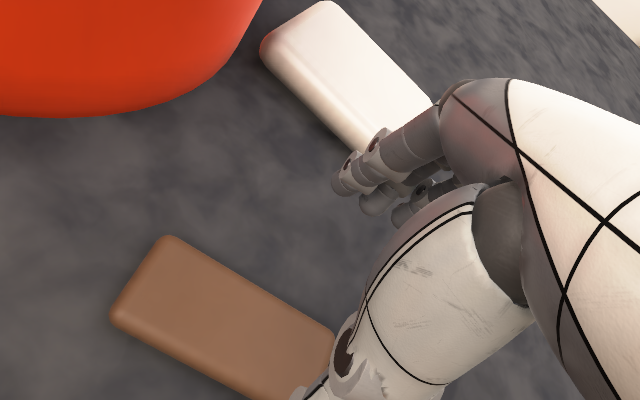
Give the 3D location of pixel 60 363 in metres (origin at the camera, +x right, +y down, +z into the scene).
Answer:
(-0.127, 0.080, 0.218)

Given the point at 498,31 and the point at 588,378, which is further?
the point at 498,31

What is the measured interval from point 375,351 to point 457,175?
50 millimetres

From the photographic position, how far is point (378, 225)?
1.226 feet

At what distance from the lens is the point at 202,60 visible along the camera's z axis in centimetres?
30.3

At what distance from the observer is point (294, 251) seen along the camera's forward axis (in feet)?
1.044

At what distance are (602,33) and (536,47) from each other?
40.3 cm

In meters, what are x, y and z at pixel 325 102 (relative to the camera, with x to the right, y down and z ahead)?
(0.005, -0.080, 0.367)

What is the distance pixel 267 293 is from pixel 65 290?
0.110 m

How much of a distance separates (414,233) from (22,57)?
0.225 metres

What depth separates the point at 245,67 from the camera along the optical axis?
373 mm

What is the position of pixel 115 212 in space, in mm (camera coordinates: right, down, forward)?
(-121, 7, 264)

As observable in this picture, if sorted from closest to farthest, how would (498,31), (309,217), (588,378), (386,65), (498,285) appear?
(588,378), (498,285), (309,217), (386,65), (498,31)

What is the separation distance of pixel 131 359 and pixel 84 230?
0.250ft

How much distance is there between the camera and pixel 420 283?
8.8cm

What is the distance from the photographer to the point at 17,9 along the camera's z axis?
0.645 feet

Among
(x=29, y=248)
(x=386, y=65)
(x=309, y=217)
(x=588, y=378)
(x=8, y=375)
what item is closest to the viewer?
(x=588, y=378)

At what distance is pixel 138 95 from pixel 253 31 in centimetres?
15.0

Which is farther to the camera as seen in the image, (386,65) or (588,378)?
(386,65)

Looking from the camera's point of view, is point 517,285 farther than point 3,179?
No

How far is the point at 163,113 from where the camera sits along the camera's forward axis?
0.311 m

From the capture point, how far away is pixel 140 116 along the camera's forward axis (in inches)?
11.85

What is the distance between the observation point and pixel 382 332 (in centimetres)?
9.7
